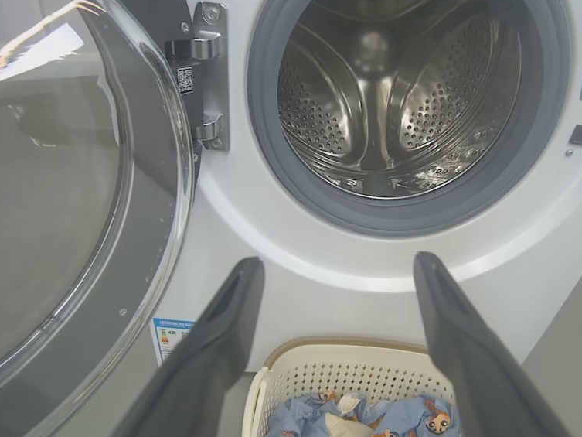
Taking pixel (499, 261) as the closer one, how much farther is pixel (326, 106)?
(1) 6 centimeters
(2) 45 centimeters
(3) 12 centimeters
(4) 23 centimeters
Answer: (4) 23 centimeters
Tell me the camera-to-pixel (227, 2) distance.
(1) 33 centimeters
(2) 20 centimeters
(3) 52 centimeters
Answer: (1) 33 centimeters
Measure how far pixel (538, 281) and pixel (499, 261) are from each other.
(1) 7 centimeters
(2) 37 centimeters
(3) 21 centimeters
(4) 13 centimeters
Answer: (1) 7 centimeters
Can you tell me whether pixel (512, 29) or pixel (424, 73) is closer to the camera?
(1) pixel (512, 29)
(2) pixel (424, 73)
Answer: (1) pixel (512, 29)
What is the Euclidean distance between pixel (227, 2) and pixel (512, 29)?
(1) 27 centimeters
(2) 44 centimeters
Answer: (1) 27 centimeters
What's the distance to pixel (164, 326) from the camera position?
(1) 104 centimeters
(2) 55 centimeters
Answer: (2) 55 centimeters
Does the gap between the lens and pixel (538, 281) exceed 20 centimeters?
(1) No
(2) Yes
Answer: (2) Yes
